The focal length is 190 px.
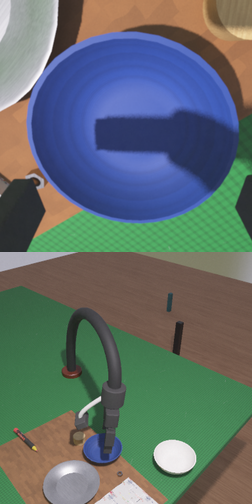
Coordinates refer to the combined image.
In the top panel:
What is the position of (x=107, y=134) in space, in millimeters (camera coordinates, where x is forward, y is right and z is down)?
(150, -14, 7)

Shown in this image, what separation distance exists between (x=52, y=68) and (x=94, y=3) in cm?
5.2

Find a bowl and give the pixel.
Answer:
(132, 127)

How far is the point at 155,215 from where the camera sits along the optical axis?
13.9 centimetres

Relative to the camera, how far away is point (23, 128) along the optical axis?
0.535 feet

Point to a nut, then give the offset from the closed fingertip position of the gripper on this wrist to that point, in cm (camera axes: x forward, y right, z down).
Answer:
[38,175], offset (7.1, -8.3, 0.7)

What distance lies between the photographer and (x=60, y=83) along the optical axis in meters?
0.118

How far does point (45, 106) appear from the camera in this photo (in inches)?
4.85

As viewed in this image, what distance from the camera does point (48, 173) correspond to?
0.135 m

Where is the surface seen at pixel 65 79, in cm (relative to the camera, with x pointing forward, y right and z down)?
(11.8, -3.6, -2.8)

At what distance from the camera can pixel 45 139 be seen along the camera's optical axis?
13.3cm

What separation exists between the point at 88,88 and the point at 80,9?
0.163 feet

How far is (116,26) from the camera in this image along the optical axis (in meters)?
0.123

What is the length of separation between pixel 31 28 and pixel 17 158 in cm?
11.2

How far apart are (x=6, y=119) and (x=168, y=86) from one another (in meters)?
0.132

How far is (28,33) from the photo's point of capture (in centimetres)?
12.0

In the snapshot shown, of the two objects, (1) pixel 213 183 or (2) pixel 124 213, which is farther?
(2) pixel 124 213
